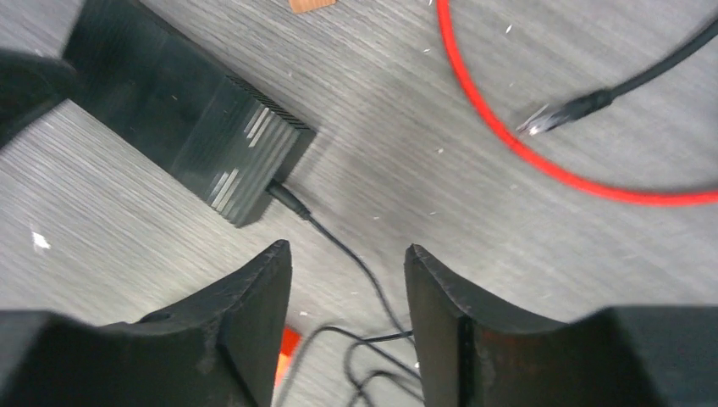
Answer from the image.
The orange block near (x=290, y=338): left or right of the hand? left
